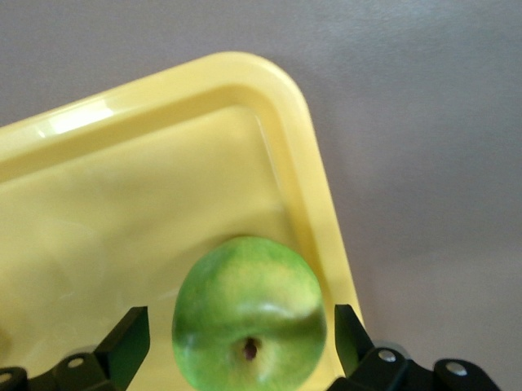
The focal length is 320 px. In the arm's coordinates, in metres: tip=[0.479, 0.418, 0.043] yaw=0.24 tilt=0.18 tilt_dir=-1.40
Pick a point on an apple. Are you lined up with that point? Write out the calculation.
Apple: at (249, 314)
Going straight down, the gripper lands at: (242, 311)
Offset right in the picture: about 0.005 m
Offset up in the picture: about 0.016 m
Picture right, in the arm's axes = (cos(yaw), sin(yaw)) = (cos(0.24), sin(0.24)) = (0.971, 0.238)
Picture up, in the arm's axes = (-sin(yaw), cos(yaw)) = (-0.238, 0.971)
Move = offset right * picture right + offset up * picture up = 0.005 * (0.971, 0.238) + 0.016 * (-0.238, 0.971) = (0.001, 0.017) m
Target = tip + move = (0.479, 0.418) + (0.001, 0.017) = (0.480, 0.435) m
Length of the move = sqrt(0.001^2 + 0.017^2) = 0.017 m
Lined up (within 0.02 m)? 0.017 < 0.02, so yes
